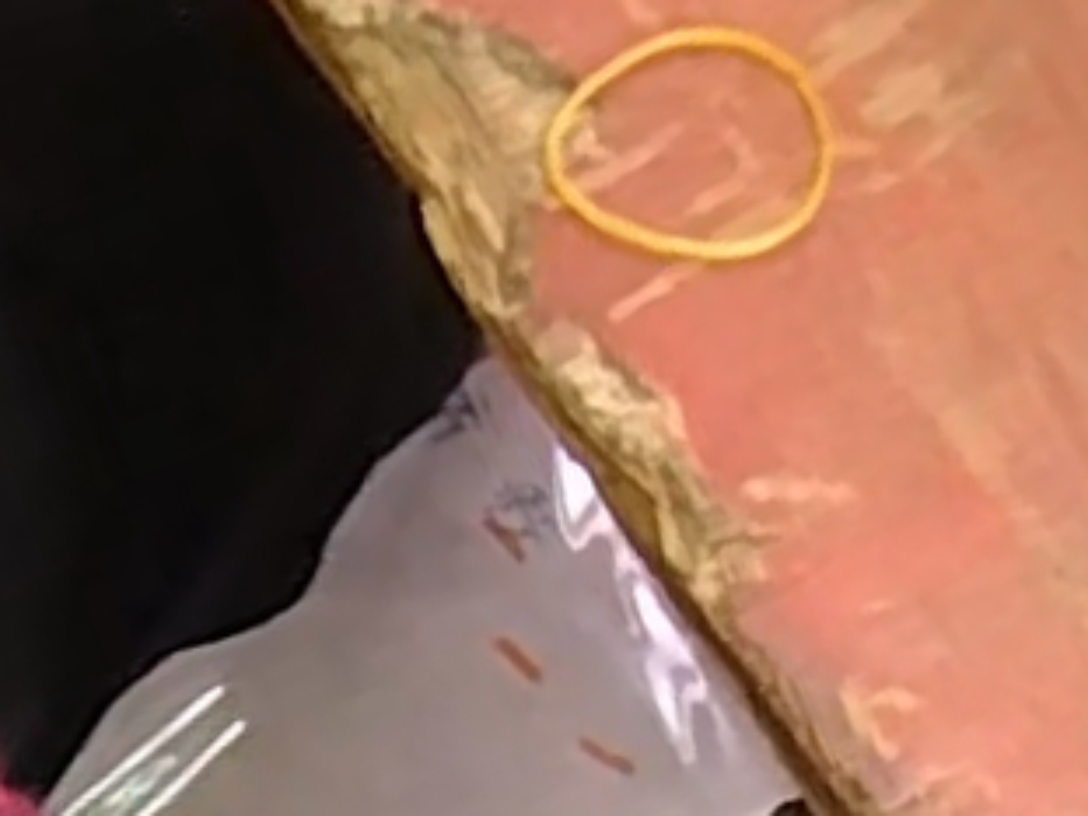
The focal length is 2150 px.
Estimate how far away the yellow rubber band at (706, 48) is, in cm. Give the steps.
Edges: (540, 147), (837, 147)
Physical span ≈ 3.3 cm
Span in pixels = 837 - 540 = 297 px
Distance = focal length · physical span / span in pixels = 2150 · 3.3 / 297 = 23.9 cm
